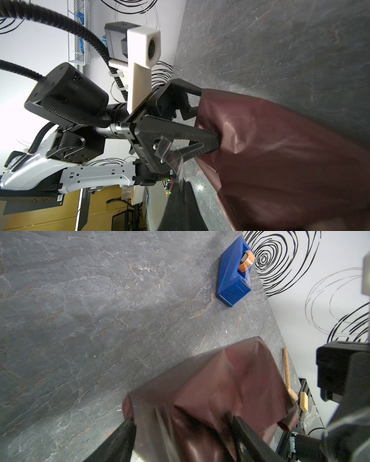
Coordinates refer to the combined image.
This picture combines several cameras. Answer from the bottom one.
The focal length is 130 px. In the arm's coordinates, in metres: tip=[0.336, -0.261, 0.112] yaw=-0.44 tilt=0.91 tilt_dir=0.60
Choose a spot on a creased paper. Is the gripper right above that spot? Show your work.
Creased paper: pixel (220, 391)
Going straight down, the gripper lands at: (183, 421)
Gap right in the picture ~ 0.021 m
Gap up in the picture ~ 0.020 m
Picture right, in the arm's axes = (cos(yaw), sin(yaw)) = (cos(-0.44), sin(-0.44)) = (0.905, -0.426)
Picture up, in the arm's axes = (-sin(yaw), cos(yaw)) = (0.426, 0.905)
Move = gap right * picture right + gap up * picture up = 0.021 * (0.905, -0.426) + 0.020 * (0.426, 0.905) = (0.028, 0.009) m
Target = tip + move = (0.336, -0.261) + (0.028, 0.009) = (0.364, -0.252) m
Length of the move = sqrt(0.028**2 + 0.009**2) = 0.029 m
Lined up (within 0.02 m)? 0.029 >= 0.02, so no
